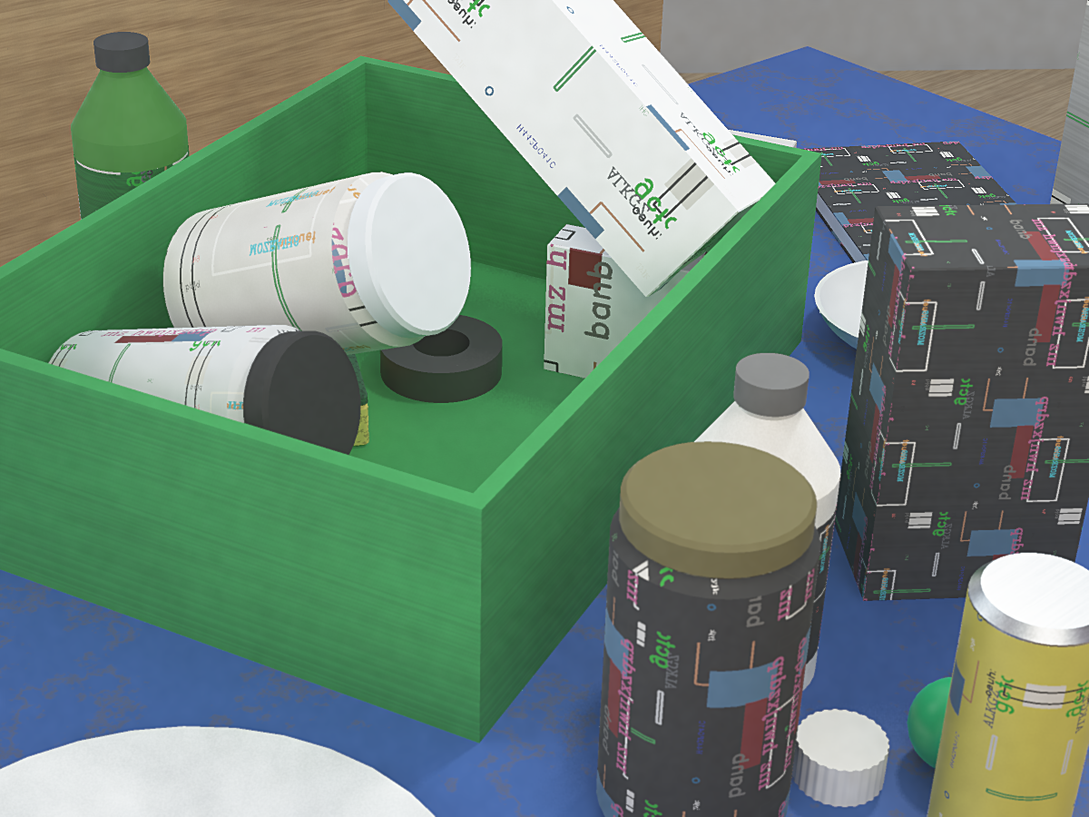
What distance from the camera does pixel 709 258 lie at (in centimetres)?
91.6

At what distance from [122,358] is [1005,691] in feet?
1.464

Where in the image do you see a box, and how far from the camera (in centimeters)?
(966,396), 82.1 centimeters

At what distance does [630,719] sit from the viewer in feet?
2.299

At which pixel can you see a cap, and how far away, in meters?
[840,758], 0.754 meters

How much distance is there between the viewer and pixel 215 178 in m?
1.018

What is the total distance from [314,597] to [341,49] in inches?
29.09

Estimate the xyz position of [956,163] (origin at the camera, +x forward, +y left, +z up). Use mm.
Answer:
(1288, -287, 170)

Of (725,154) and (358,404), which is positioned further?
(725,154)

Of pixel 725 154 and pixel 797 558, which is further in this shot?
pixel 725 154

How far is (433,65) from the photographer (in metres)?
1.502

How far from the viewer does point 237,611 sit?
0.817 meters

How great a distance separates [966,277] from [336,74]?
468 millimetres

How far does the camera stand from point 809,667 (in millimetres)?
817

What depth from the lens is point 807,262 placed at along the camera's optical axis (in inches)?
41.77

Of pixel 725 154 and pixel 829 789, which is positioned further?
pixel 725 154

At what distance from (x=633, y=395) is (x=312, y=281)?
0.164 m

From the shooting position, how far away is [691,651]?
2.194 ft

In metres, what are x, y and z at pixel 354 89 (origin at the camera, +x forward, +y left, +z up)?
(1.129, 0.116, 0.195)
